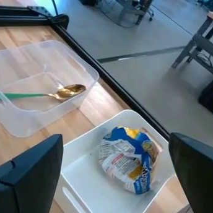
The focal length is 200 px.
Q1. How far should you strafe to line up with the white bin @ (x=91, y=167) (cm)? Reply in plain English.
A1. The lateral offset of the white bin @ (x=91, y=167) from the gripper fingertips is 3.0 cm to the left.

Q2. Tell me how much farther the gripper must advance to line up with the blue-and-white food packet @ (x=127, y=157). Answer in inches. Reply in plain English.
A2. Looking down the gripper's axis, the fingertips are behind the blue-and-white food packet @ (x=127, y=157) by 6.8 in.

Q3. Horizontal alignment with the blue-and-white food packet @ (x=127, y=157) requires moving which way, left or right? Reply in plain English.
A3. Horizontally, the blue-and-white food packet @ (x=127, y=157) is offset from the gripper to the right.

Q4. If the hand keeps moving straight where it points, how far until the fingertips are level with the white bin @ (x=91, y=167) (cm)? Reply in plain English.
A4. Ignoring sideways offset, the white bin @ (x=91, y=167) is ahead of the fingertips along the gripper's axis by 20.3 cm.

